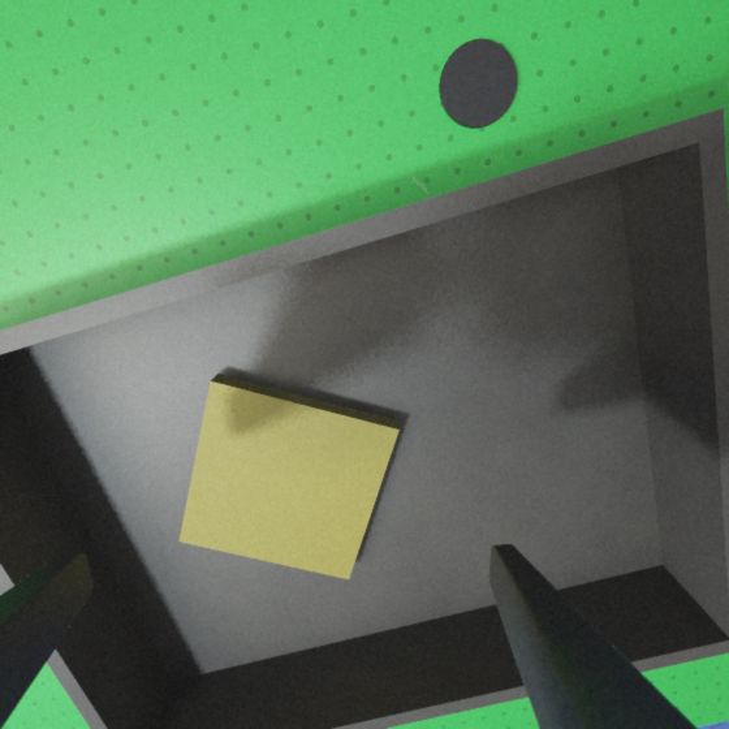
> Work out how far the tile near (285, 477) is from the camera's viewpoint. Use m.
0.158 meters
> Work out how far the coin near (478, 83) is from the camera's viewpoint. Use m.
0.131 meters
> Work out how far the point at (44, 527) is from the camera's viewpoint. Use m.
0.154 meters
> Work out how far the tray near (495, 401) is from the camera's viewpoint. Use m.
0.159 meters
